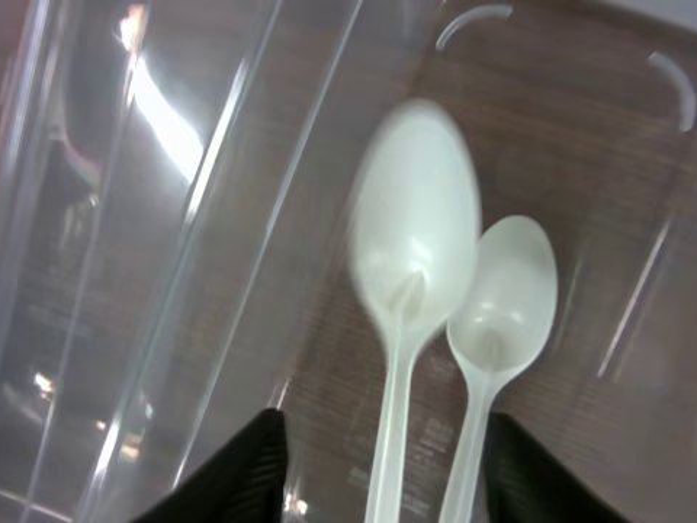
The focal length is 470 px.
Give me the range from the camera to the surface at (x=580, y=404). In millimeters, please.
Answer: approx. 176 millimeters
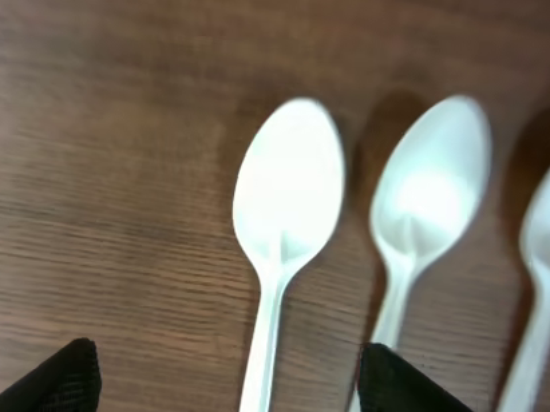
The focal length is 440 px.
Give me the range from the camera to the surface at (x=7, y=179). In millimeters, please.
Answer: approx. 153 millimeters
